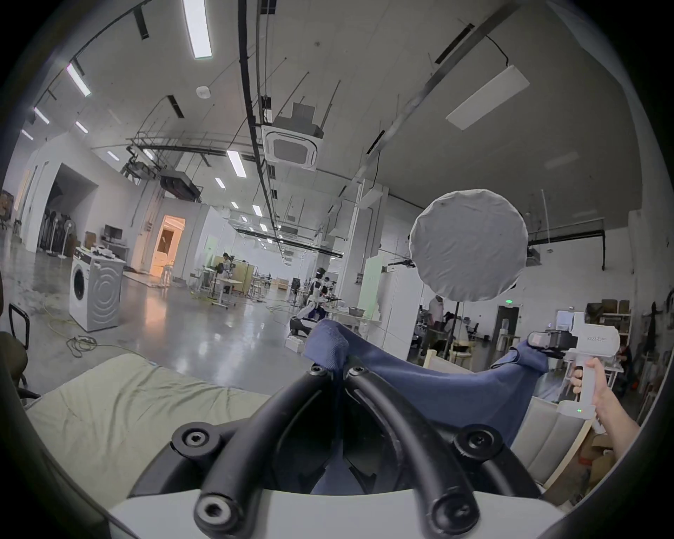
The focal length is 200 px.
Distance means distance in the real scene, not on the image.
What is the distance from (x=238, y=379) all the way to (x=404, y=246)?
22.359 feet

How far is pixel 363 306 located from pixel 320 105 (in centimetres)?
495.1

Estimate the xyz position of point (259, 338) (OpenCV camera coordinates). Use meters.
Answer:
(-1.401, 1.234, 3.292)

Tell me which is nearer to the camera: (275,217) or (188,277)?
(188,277)

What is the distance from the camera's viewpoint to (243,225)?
7542 mm

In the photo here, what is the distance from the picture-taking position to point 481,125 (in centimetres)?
291.1

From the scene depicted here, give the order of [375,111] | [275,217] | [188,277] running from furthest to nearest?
[275,217]
[188,277]
[375,111]

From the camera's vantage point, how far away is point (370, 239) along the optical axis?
6.581m

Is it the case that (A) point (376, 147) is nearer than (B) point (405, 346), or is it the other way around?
(B) point (405, 346)

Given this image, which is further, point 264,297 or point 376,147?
point 264,297

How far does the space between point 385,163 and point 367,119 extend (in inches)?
64.41

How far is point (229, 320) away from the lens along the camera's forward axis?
3.854 m

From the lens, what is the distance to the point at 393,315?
3.548 metres

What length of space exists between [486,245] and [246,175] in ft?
17.286

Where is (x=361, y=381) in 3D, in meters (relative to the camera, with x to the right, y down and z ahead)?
(0.011, 0.051, 0.083)

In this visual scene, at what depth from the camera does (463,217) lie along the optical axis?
1.029 m

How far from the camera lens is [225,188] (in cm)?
705.3

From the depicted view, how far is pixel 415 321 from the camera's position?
2.780m

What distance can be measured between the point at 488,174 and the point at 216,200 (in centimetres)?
948.7

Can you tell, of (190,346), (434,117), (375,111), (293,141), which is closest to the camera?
(190,346)

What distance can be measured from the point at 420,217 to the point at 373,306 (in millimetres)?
3071

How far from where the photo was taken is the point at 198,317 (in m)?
3.301

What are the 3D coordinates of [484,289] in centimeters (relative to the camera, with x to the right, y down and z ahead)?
(103.2, 13.7, 116.1)
